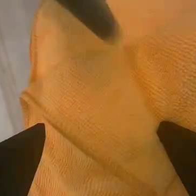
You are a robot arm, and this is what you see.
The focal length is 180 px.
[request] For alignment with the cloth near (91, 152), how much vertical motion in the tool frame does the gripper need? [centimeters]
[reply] down by 1.7cm
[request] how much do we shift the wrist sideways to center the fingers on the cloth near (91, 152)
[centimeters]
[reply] left by 0.8cm
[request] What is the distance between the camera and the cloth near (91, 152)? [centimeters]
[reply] 11.5cm
